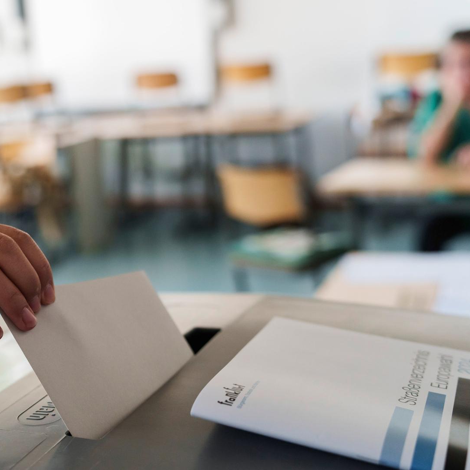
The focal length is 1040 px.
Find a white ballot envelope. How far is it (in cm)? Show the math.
Position in the image: (103, 350)
Edge pixels: (51, 400), (158, 296)
Size in pixels = √((158 - 51)² + (400 - 296)²) = 149 px
Actual size ≈ 11.5 cm
Distance = focal length × actual size / size in pixels = 1040 × 11.5 / 149 = 80.3 cm
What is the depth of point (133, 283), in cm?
88.8
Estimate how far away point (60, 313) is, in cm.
79.9
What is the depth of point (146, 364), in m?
0.825
